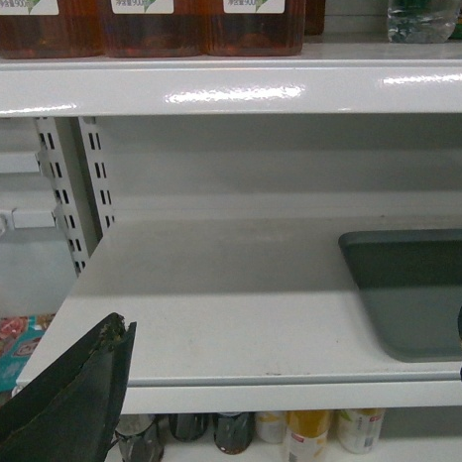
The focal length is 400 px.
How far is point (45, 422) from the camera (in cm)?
6.7
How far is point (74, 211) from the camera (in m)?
0.654
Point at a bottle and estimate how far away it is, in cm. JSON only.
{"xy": [258, 20], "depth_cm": 26.8}
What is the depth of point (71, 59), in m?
0.260
